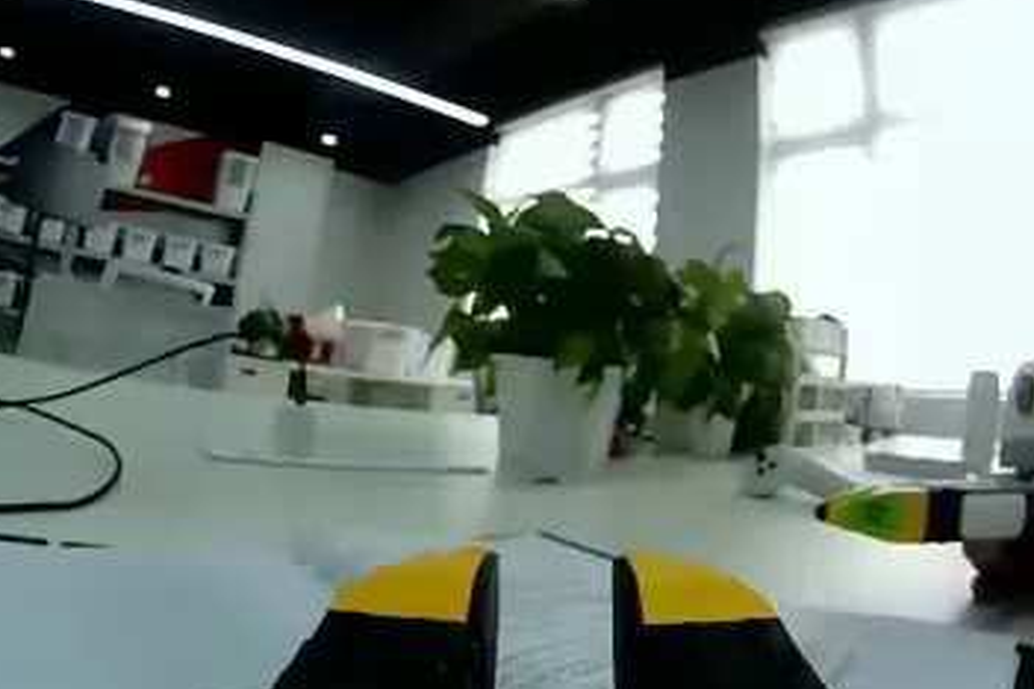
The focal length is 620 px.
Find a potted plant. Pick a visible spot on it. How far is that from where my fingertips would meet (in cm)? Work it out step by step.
Where the fingertips would meet: pixel (544, 513), depth: about 12.4 cm
Potted plant: pixel (558, 295), depth: about 66.3 cm
Forward = object depth - fingertip depth = 66.3 - 12.4 = 53.9 cm
Right of the fingertips: about 0.5 cm
Down from the fingertips: about -2.7 cm
Total distance = sqrt(forward^2 + right^2 + down^2) = sqrt(53.9^2 + 0.5^2 + (-2.7)^2) = 54.0 cm
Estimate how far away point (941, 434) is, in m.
2.001
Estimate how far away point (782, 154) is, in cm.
282.9
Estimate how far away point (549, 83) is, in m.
3.943
